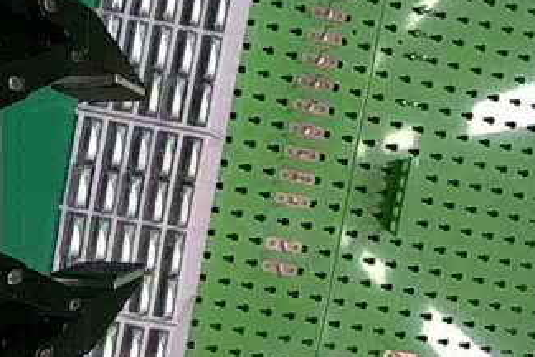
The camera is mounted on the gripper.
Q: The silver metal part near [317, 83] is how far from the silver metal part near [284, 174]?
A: The vector from the silver metal part near [284, 174] to the silver metal part near [317, 83] has a length of 20.4 cm.
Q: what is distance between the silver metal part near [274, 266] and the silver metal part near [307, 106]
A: The silver metal part near [274, 266] and the silver metal part near [307, 106] sit about 34.7 cm from each other.
